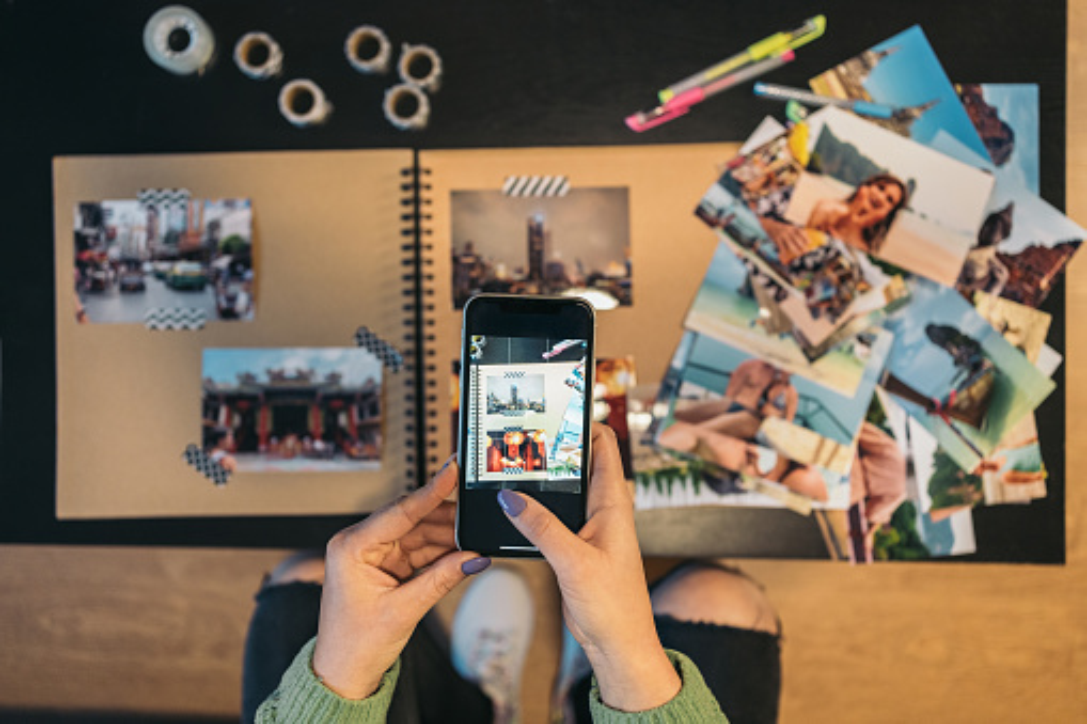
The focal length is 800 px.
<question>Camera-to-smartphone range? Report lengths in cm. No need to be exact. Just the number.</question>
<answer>46</answer>
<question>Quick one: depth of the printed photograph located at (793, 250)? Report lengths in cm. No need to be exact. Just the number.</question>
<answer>60</answer>
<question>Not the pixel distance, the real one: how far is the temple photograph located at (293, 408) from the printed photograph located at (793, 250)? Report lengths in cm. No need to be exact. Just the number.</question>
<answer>40</answer>
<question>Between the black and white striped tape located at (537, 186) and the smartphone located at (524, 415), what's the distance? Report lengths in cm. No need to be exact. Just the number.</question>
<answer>22</answer>
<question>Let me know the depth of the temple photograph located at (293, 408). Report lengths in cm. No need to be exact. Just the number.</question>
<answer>62</answer>
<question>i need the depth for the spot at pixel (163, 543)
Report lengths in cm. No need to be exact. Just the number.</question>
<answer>63</answer>
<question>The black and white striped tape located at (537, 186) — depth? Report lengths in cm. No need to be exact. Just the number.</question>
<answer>61</answer>
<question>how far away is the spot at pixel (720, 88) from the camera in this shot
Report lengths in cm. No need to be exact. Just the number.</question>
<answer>60</answer>
